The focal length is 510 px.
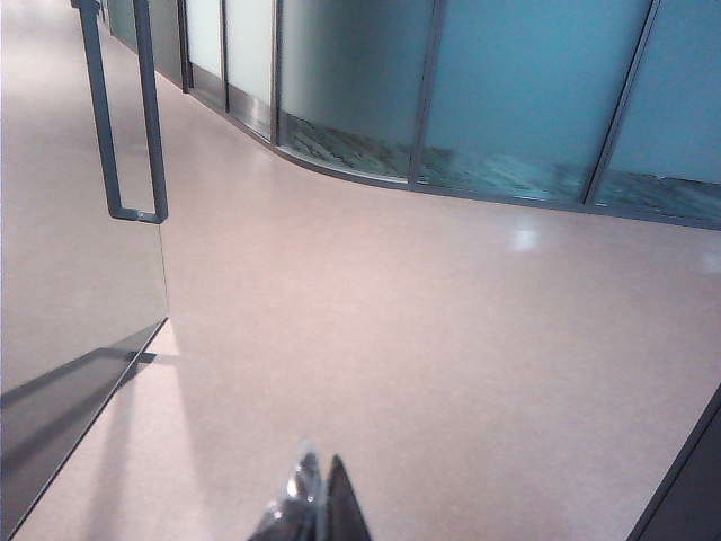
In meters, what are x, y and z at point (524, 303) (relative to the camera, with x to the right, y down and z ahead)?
(0.537, 0.111, 1.779)

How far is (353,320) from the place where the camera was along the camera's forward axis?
61.34 inches

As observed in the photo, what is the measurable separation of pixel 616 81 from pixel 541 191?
0.623 meters

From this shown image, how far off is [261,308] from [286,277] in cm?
21.1

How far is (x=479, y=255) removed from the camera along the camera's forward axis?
6.887 feet

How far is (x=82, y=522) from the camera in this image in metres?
0.871

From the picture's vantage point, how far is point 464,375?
1371 millimetres

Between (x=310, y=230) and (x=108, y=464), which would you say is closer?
(x=108, y=464)

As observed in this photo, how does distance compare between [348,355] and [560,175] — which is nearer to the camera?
[348,355]

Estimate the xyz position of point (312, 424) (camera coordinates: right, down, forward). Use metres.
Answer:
(-0.129, 0.341, 1.146)

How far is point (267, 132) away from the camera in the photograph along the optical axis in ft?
10.238

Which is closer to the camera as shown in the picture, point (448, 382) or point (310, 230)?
point (448, 382)

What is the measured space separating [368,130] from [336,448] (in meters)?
2.020

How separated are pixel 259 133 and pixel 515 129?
152.8 centimetres

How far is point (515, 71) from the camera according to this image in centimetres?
248.6

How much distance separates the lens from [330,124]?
9.179 feet

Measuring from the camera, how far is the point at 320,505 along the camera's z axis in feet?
0.304

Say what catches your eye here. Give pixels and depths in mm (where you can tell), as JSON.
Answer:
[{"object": "pinkish floor", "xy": [428, 339], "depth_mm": 1511}, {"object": "glass door panel", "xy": [68, 283]}, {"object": "long dark pull handle", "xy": [125, 113]}]
